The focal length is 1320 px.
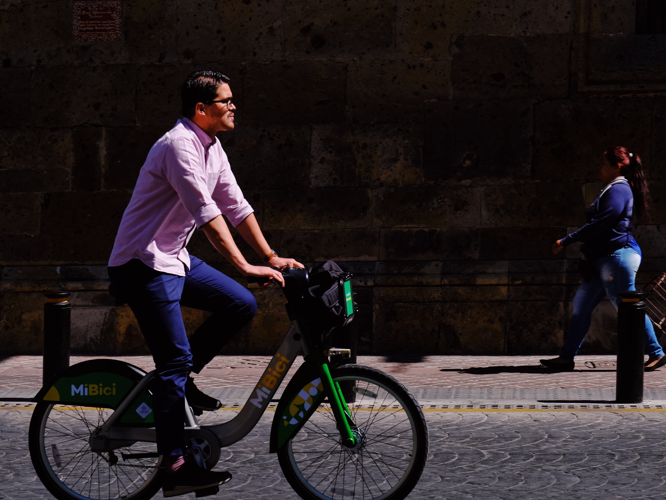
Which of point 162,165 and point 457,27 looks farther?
point 457,27

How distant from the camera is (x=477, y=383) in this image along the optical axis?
9.58m

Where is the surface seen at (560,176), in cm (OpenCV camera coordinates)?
(195, -63, 1148)

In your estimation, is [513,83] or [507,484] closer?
[507,484]

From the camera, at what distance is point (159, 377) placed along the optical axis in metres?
5.25

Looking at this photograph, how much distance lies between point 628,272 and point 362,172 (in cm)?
260

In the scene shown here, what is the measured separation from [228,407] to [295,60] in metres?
4.14

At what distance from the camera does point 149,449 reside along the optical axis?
5.42m

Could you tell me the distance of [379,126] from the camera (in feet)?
37.7

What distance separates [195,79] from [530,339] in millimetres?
6531

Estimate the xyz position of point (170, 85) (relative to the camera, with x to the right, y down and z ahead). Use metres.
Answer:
(-1.42, -1.44, 11.53)

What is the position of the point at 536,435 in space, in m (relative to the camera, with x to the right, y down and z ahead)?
(1.12, 1.02, 7.30)

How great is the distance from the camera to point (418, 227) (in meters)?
11.5

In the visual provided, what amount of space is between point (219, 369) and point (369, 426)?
5.21 metres

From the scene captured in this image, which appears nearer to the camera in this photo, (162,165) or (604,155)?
(162,165)

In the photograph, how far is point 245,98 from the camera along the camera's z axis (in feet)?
37.8

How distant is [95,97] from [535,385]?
4712 millimetres

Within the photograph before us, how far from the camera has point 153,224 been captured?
529cm

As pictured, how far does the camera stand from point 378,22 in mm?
11459

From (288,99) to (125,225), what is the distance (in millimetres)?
6307

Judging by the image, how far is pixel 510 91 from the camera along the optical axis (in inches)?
451
